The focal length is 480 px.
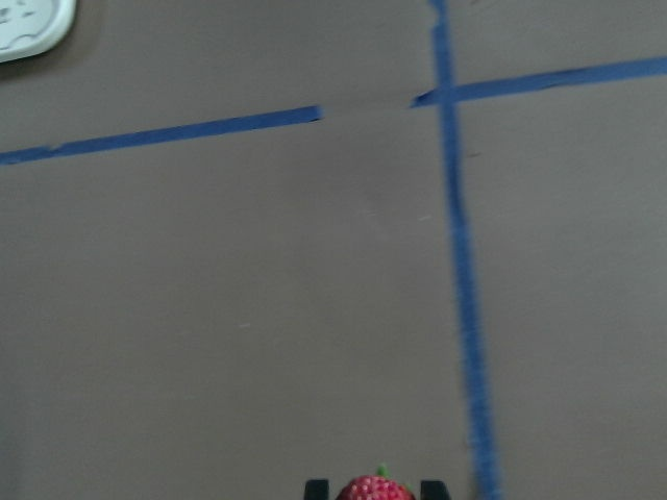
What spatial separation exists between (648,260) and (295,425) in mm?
185

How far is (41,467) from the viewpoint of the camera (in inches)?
10.87

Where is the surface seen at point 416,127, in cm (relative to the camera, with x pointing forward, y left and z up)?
(26.5, -4.5, 6.6)

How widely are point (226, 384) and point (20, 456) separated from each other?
0.137m

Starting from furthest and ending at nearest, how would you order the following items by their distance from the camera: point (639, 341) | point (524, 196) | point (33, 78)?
point (33, 78), point (524, 196), point (639, 341)

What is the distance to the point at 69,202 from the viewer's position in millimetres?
316

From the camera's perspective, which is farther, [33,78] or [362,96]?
[33,78]

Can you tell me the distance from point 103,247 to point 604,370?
0.930 ft

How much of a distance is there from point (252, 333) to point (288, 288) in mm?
31

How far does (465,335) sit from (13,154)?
0.328 m

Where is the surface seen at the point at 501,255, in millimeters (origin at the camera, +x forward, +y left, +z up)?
(237, -82, -4)

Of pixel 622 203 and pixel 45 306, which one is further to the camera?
pixel 45 306

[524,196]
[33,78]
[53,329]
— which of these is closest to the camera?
[524,196]

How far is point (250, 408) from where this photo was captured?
0.827 ft

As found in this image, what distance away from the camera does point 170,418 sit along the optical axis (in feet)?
0.862

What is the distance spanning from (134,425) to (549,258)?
0.236 m

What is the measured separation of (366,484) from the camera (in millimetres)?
147

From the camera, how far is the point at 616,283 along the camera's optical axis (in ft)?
0.726

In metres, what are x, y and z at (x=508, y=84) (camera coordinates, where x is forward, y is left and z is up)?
(0.257, -0.093, 0.087)

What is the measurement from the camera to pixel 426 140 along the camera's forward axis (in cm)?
26.2

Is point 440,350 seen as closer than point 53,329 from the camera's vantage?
Yes

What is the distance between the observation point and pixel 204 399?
0.260 meters

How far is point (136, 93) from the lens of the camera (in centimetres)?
32.3
